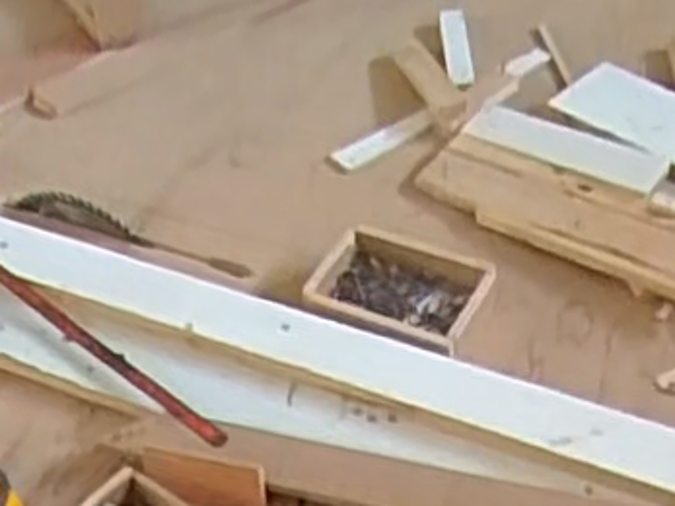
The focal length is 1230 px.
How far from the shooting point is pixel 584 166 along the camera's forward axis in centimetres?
107.3

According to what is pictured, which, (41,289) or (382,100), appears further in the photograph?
(382,100)

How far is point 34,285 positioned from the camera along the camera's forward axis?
988mm

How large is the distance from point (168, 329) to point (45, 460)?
130mm

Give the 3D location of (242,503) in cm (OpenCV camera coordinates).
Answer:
(-6.4, 17.0, 83.2)

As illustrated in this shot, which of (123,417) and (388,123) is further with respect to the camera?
(388,123)

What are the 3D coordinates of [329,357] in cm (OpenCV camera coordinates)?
(-0.5, 7.9, 92.3)

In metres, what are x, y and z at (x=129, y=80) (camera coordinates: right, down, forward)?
(-0.210, -0.174, 1.261)

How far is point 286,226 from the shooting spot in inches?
42.71

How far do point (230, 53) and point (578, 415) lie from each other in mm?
649

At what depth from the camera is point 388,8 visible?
1402 millimetres

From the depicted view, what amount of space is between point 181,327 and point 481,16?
64.7 centimetres

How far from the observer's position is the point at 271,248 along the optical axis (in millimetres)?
1067

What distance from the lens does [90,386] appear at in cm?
92.7

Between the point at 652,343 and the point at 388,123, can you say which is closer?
the point at 652,343

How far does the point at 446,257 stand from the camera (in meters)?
0.979

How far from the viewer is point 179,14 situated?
1.337 m

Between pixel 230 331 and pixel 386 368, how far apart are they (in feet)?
0.424

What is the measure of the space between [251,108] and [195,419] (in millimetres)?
464

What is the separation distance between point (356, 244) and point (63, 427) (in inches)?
10.67

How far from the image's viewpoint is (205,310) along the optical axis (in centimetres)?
95.6
